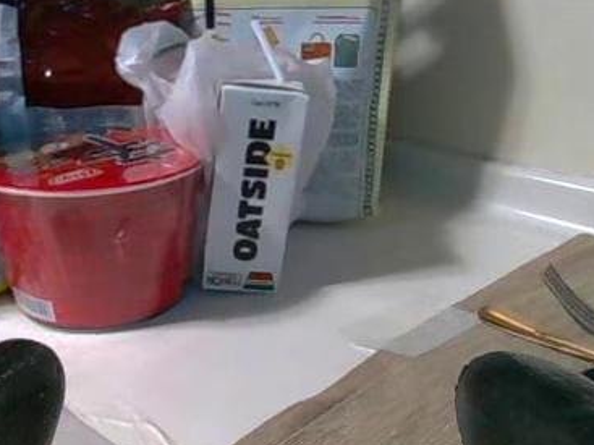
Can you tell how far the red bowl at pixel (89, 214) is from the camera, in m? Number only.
0.318
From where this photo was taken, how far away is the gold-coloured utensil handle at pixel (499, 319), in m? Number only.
0.356
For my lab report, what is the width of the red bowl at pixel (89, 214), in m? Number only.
0.107
